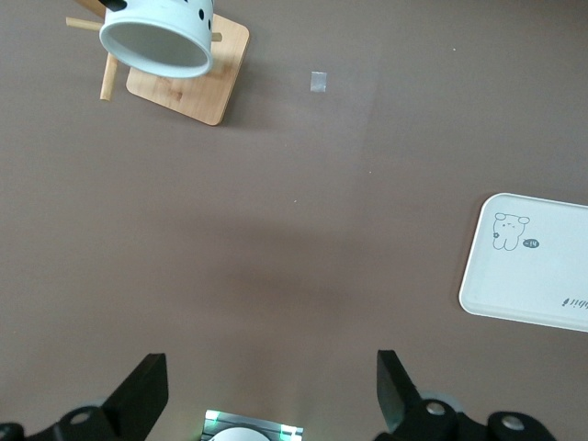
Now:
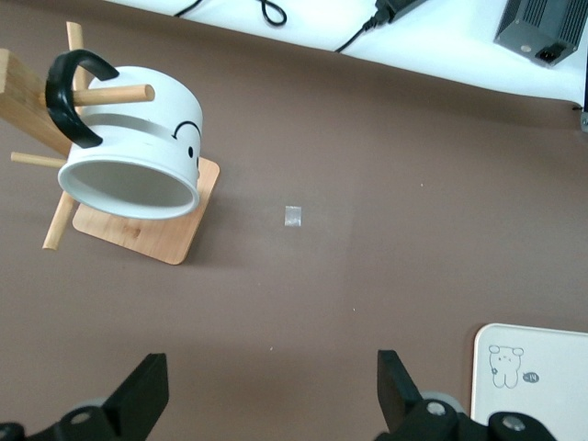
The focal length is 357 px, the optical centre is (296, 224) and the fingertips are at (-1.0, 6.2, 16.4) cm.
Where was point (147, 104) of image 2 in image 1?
out of view
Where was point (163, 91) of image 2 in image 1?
out of view
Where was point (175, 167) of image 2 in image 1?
[187, 29]
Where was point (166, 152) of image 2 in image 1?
[178, 14]
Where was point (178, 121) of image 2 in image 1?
out of view
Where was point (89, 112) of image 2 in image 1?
out of view
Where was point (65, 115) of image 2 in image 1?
out of view
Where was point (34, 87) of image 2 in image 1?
out of view
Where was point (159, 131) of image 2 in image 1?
out of view
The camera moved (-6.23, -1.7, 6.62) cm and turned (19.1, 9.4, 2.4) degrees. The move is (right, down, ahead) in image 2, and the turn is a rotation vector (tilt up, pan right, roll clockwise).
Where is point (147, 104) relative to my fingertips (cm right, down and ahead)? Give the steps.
Match in image 1: out of view, so can't triangulate
Depth ≈ 24.8 cm
Right of the camera ≈ -10.5 cm
Down from the camera ≈ -8.4 cm
Offset = (right, down, depth) − fingertips = (-10.5, -8.4, 24.8) − (-1.0, 6.2, 16.4) = (-9.5, -14.6, 8.4) cm
Would the fingertips close on that exact spot? no
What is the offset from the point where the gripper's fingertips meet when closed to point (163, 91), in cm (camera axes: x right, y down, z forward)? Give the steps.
Match in image 1: out of view, so can't triangulate
Depth ≈ 26.0 cm
Right of the camera ≈ -9.8 cm
Down from the camera ≈ -9.8 cm
Offset = (right, down, depth) − fingertips = (-9.8, -9.8, 26.0) − (-1.0, 6.2, 16.4) = (-8.8, -16.0, 9.6) cm
Would the fingertips close on that exact spot? no
